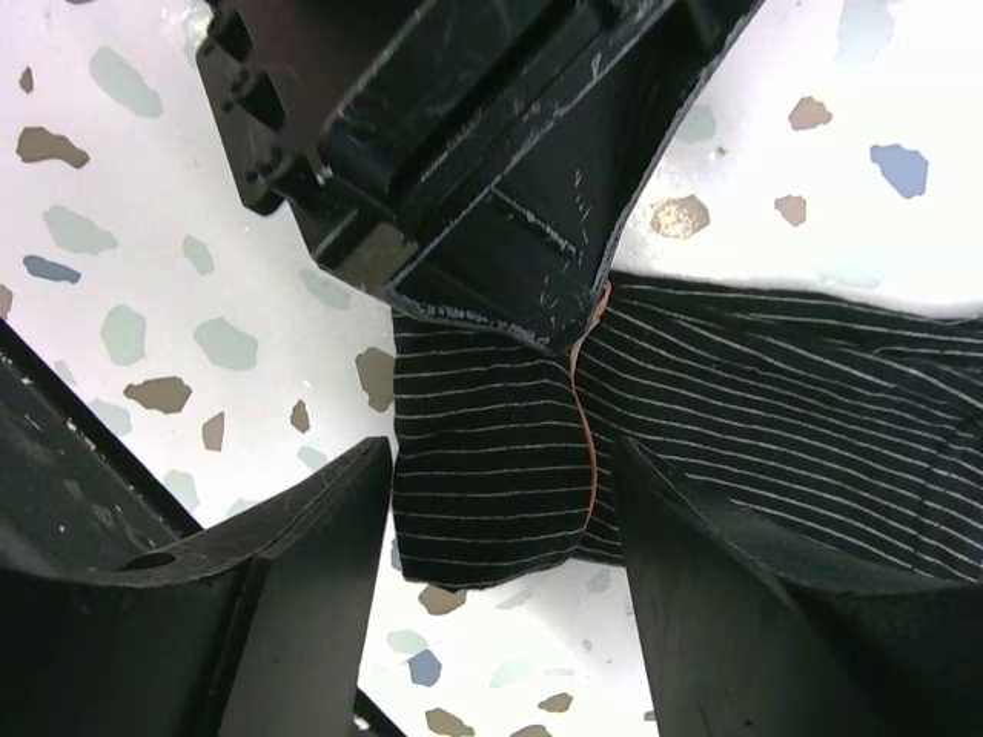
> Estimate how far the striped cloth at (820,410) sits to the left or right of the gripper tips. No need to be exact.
right: 9 centimetres
